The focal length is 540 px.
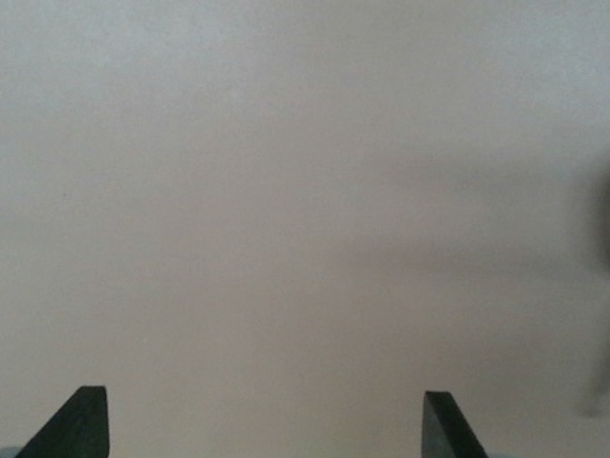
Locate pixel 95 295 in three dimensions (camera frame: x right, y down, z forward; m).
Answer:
(-0.249, 0.080, 0.634)

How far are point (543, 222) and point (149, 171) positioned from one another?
446mm

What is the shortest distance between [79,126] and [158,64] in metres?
0.11

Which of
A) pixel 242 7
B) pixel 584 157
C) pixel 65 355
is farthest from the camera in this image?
pixel 65 355

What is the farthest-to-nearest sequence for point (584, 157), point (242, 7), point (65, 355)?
1. point (65, 355)
2. point (584, 157)
3. point (242, 7)

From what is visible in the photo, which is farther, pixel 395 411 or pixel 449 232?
pixel 395 411

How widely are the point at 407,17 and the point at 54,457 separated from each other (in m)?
0.54

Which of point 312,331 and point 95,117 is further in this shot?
point 312,331

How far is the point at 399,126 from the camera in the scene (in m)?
0.58

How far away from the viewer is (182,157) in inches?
23.24

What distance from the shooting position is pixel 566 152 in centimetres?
58.4

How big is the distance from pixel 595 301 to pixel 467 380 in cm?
17.6

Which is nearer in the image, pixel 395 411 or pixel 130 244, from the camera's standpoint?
pixel 130 244

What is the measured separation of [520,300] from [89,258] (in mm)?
508

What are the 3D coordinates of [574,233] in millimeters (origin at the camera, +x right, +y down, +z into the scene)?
(306, 5, 607)

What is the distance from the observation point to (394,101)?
0.57 metres

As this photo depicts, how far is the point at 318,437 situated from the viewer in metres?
0.68

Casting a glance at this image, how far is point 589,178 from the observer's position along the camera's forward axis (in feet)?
1.94

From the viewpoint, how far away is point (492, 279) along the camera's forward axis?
623 mm

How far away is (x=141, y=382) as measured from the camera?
0.66 m

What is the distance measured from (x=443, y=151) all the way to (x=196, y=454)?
48.6 cm

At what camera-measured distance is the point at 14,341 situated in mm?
651

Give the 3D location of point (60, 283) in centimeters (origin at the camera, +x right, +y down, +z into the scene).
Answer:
(-29.1, 6.5, 63.0)
